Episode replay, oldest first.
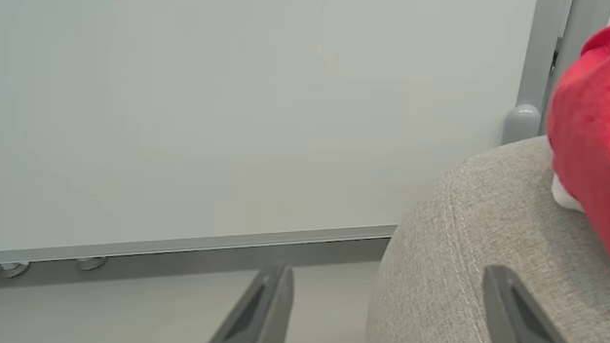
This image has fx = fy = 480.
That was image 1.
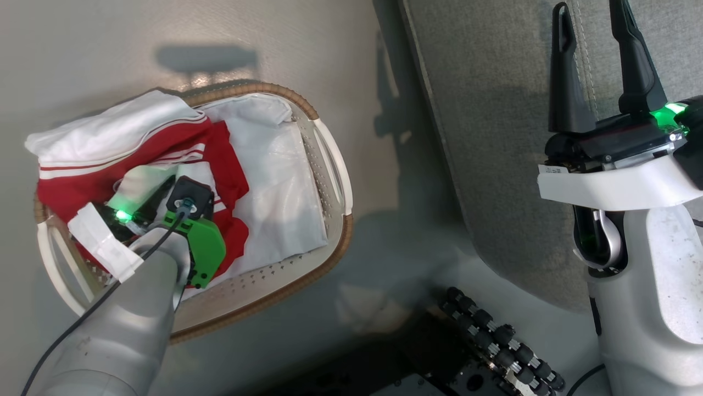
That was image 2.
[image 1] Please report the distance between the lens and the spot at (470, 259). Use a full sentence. The estimated depth of the spot at (470, 259) from the camera is 19.4 cm.
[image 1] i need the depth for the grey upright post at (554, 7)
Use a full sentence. The grey upright post at (554, 7) sits 45.8 cm from the camera.
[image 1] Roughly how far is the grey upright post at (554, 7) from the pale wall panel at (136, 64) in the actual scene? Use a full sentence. Measured point to point, the grey upright post at (554, 7) and the pale wall panel at (136, 64) are 40.8 cm apart.
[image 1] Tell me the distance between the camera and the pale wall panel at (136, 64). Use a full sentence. The picture puts the pale wall panel at (136, 64) at a depth of 49.6 cm.
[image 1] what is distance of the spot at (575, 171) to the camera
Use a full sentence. The z-distance from the camera to the spot at (575, 171) is 14.9 cm.
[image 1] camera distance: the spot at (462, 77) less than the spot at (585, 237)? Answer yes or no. No.
